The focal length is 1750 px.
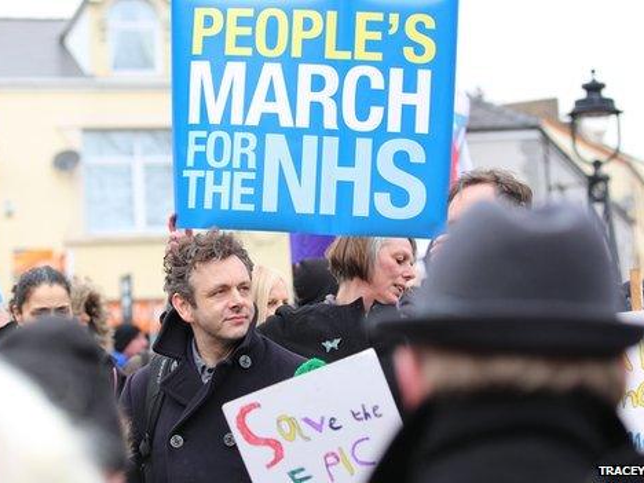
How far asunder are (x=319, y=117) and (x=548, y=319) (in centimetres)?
361

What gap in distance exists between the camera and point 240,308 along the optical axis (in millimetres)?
5833

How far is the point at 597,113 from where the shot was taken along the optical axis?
15703 mm

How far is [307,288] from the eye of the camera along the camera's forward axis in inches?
301

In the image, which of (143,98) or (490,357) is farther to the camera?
(143,98)

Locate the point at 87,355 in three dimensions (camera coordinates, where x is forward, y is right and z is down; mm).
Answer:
(3089, -413, 201)

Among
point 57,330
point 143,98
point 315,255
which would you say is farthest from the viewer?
point 143,98

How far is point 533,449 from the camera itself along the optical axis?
2.38 metres

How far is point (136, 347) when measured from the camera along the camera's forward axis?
39.8 ft

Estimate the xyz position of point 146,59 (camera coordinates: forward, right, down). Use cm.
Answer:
(3473, -347, -360)

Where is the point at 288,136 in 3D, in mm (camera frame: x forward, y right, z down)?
(5942, -114, -354)

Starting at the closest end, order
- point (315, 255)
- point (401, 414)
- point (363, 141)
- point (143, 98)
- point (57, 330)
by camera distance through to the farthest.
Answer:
point (57, 330), point (401, 414), point (363, 141), point (315, 255), point (143, 98)

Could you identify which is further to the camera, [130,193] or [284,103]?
[130,193]

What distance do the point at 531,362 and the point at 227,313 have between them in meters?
3.47

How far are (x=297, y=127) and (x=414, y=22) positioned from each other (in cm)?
54

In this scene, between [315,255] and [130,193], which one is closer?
[315,255]

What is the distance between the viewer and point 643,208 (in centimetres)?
6318

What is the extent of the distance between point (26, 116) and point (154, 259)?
3678 mm

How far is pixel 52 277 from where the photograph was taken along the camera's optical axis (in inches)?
310

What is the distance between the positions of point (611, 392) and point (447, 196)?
3.46 meters

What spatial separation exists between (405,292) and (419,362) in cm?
343

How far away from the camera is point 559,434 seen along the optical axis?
7.83 feet

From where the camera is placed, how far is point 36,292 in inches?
307
